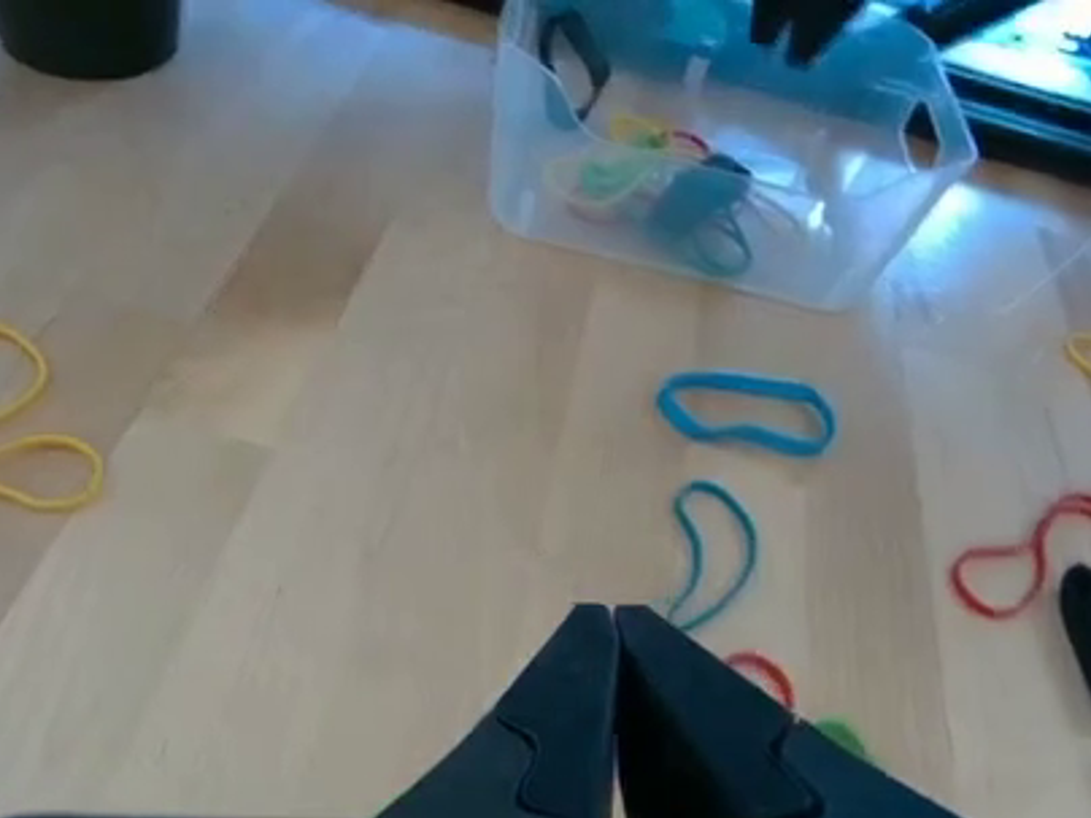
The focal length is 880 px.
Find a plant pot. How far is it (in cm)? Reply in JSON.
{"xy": [98, 52], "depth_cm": 39.5}
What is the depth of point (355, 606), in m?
0.26
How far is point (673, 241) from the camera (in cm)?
38.1
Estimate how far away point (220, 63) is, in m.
0.43
